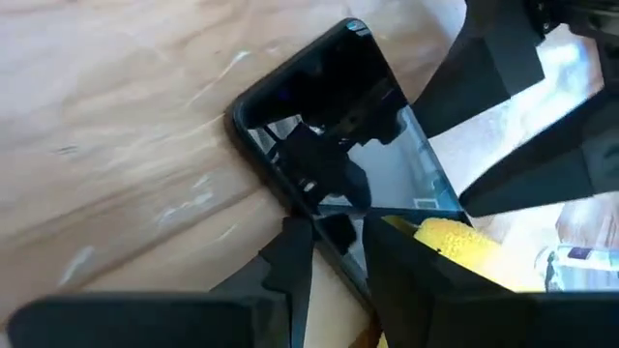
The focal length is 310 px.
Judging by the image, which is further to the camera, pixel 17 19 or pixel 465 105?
pixel 465 105

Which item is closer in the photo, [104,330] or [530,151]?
[104,330]

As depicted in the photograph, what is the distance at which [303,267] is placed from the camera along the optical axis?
7.6 cm

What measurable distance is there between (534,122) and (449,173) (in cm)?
13.2

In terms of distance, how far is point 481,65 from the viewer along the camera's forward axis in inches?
5.34

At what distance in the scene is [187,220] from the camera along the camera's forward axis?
0.088 metres

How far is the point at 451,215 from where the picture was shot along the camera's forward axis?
150mm

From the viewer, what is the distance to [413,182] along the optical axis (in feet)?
0.451

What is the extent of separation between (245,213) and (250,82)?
0.141 ft

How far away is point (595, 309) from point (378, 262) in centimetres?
5.5

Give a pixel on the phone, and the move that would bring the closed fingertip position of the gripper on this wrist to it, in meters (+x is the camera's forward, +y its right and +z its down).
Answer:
(329, 227), offset (0.001, -0.004, -0.001)

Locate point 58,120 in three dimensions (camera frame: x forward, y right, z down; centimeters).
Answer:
(7.3, -5.9, -1.3)

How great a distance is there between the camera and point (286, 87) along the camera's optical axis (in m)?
0.106

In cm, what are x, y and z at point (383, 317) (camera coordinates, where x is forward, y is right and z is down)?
(8.6, 2.0, 3.9)

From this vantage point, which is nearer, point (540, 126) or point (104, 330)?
point (104, 330)

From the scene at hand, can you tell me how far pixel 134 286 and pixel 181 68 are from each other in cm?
6.1

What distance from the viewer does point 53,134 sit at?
0.072 metres

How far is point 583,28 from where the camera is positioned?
0.129 m
